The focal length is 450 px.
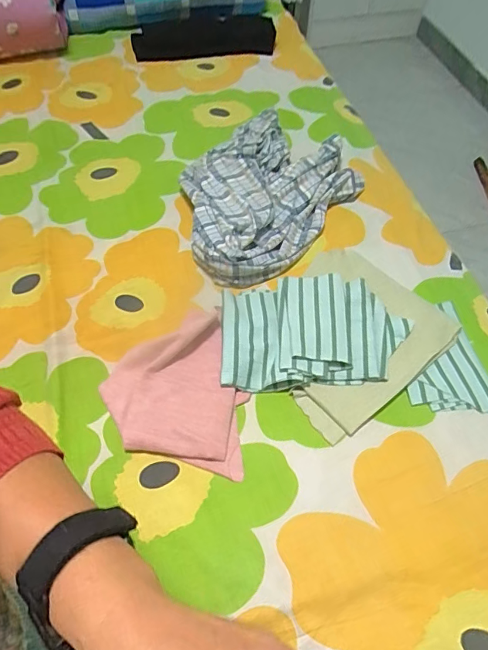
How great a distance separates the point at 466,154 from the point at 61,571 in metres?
1.958

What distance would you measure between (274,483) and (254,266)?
0.353 m

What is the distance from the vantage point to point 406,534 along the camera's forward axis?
0.568 meters

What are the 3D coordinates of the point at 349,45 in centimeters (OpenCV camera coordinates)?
(40.2, -106.7, 172.7)

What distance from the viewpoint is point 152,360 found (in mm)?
671

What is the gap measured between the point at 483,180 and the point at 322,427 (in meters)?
1.517

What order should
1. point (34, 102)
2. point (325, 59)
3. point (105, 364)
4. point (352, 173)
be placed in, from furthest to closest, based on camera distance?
point (325, 59) > point (34, 102) > point (352, 173) > point (105, 364)

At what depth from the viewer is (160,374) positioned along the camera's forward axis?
2.180ft

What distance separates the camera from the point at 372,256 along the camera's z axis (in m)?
0.821

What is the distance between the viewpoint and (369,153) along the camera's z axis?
982 millimetres

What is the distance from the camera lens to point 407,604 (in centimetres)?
53.7

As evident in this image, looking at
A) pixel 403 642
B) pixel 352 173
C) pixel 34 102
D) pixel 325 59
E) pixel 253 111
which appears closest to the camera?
pixel 403 642

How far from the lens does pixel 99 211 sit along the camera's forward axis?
90.4 cm

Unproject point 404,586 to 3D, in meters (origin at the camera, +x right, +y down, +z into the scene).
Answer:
(0.193, 0.315, 0.545)

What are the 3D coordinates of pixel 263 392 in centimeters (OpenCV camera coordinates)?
(2.9, 9.9, 66.9)

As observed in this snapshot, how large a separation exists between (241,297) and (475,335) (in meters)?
0.381

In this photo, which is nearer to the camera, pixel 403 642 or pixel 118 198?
pixel 403 642

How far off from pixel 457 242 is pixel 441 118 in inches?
22.94

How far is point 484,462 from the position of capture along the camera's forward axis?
2.024ft

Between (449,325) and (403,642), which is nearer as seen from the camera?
(403,642)

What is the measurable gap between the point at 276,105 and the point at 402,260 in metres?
0.482

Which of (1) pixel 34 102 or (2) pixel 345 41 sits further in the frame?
(2) pixel 345 41

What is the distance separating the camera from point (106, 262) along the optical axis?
0.831 metres
